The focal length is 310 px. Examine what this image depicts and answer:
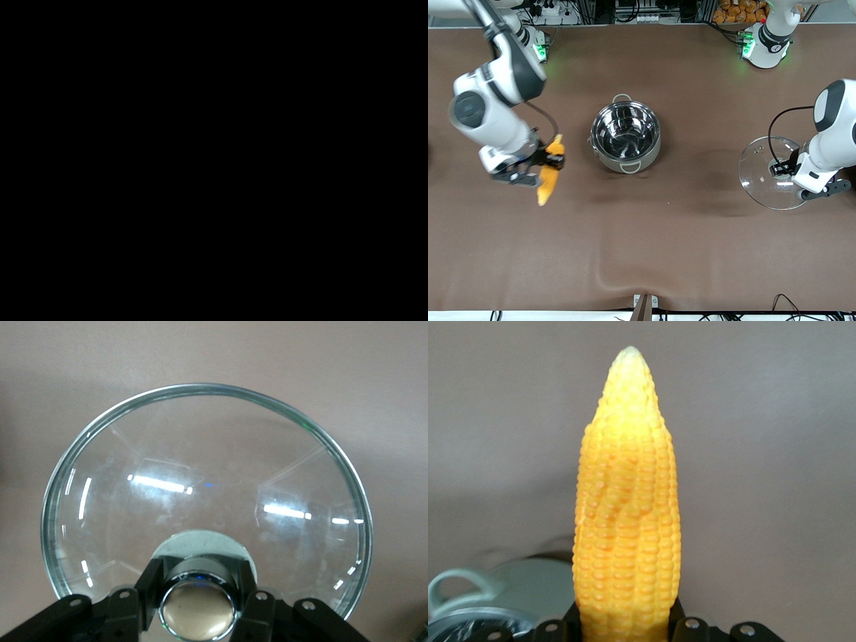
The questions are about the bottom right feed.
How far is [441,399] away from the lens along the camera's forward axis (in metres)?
0.40

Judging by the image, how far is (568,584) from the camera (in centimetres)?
35.8

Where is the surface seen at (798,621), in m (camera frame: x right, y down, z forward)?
(0.202, 0.180, 0.390)

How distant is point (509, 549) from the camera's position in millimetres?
422

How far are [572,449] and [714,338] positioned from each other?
0.695 ft

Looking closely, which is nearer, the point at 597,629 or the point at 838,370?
the point at 597,629

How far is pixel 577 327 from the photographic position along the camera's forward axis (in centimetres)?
36.6

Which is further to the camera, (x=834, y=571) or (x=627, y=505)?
(x=834, y=571)

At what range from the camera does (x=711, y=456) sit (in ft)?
1.22

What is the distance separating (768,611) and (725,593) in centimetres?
6.0

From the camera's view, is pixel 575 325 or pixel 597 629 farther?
pixel 575 325

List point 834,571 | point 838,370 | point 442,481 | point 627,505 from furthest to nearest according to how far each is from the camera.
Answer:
point 442,481, point 834,571, point 838,370, point 627,505

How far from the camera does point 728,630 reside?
0.40 m

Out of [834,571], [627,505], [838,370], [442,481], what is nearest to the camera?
[627,505]

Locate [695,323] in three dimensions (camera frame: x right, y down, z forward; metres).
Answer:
(0.061, -0.180, 0.350)

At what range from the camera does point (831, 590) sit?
0.38 metres

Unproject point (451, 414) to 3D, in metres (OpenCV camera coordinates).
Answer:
(-0.243, -0.085, 0.402)

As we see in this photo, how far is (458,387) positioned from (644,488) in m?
0.38

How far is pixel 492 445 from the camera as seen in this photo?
402 mm

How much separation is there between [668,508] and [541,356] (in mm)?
328

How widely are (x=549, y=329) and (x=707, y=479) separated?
26.0cm

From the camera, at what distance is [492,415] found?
39.6 centimetres

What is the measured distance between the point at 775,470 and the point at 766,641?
0.30m
